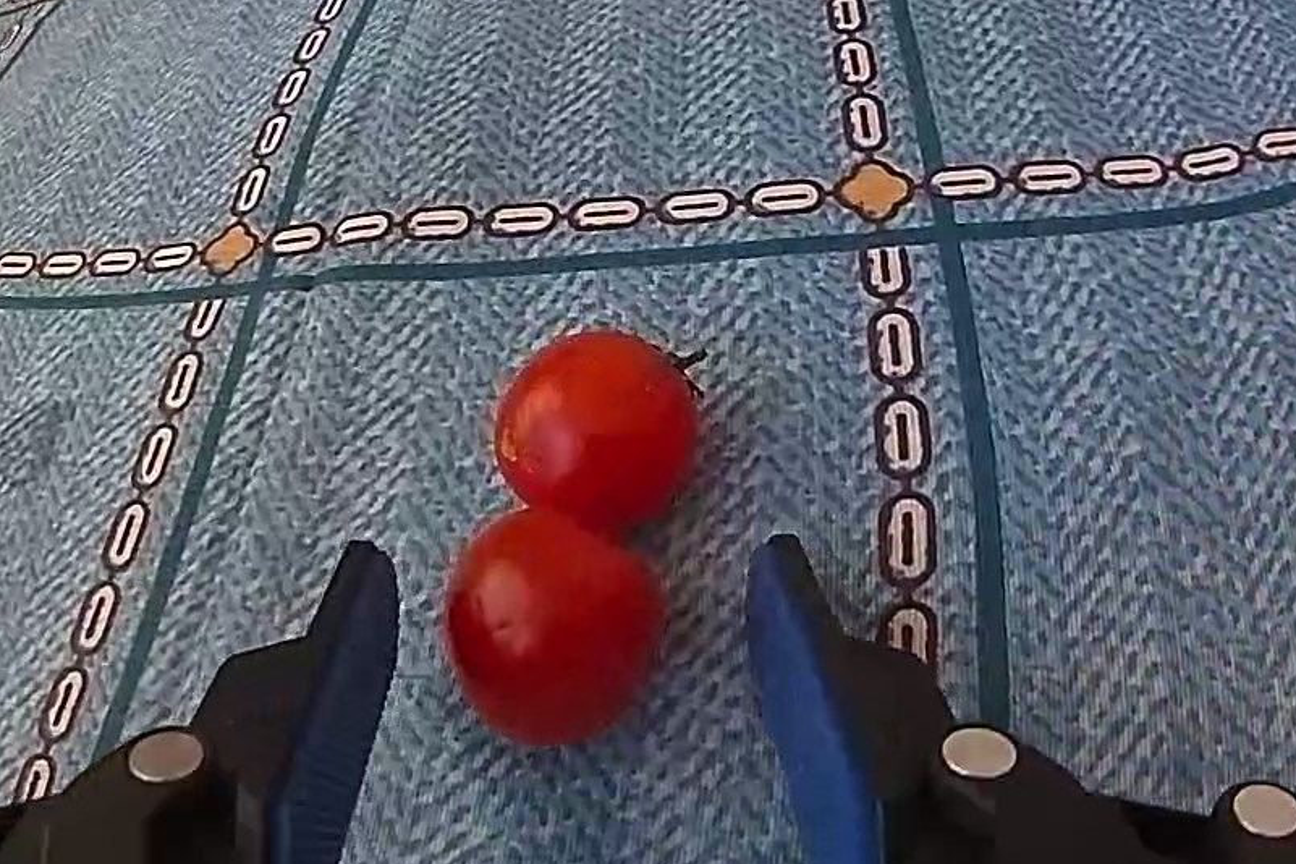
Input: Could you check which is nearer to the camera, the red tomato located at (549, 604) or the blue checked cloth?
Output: The red tomato.
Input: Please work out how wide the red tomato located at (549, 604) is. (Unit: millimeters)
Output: Best guess: 26 mm.
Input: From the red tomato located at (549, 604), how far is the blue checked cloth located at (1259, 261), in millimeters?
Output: approx 123 mm
